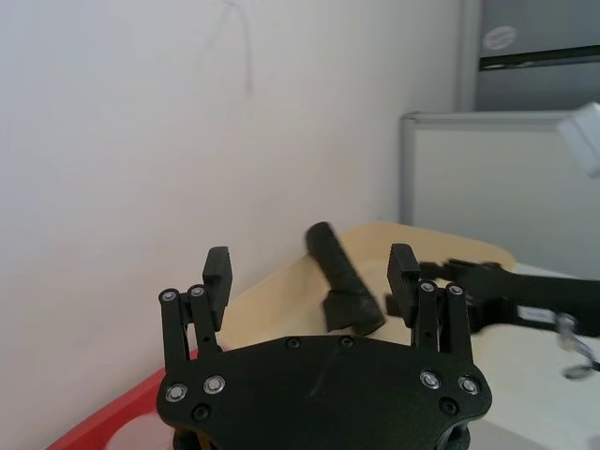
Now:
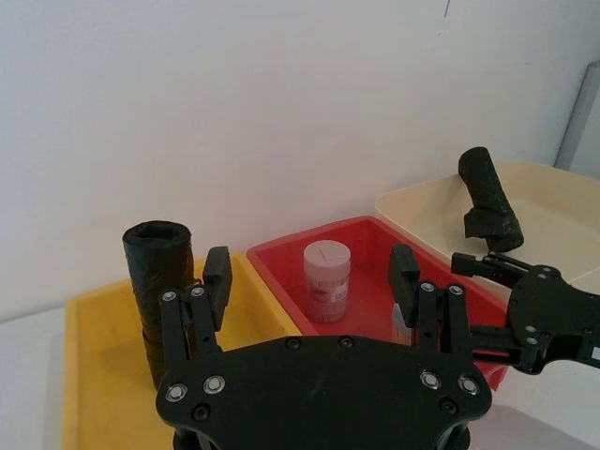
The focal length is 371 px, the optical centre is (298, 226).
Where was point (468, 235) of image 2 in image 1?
[330, 328]
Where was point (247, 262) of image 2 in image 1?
out of view
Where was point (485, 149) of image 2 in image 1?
[327, 224]
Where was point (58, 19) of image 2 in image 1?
out of view
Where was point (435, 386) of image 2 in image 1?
on the gripper
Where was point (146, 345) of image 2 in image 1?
out of view
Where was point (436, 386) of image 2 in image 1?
on the gripper
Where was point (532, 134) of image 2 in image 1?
[373, 191]
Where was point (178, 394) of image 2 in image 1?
on the gripper
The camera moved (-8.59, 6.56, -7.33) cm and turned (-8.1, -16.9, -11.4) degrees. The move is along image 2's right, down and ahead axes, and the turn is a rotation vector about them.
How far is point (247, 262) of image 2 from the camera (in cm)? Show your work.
Same point in image 1: out of view, so can't triangulate
Estimated depth ≈ 41.5 cm
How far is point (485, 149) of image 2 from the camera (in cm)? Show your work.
Same point in image 1: (327, 224)
Lens distortion: small
Without the rotation = (327, 224) rotated by (8.1, 16.9, 11.4) degrees = (449, 187)
Shift in y = 187 − 149 = 38 px
Pixels from centre = 187 − 226 = -39 px
Depth = (focal length × move down − pixels from centre × move ahead) ÷ shift = (371 × 6.56 − (-39) × (-7.33)) ÷ 38 = (2433.76 − 285.87) ÷ 38 = 2147.89 ÷ 38 = 56.5 cm
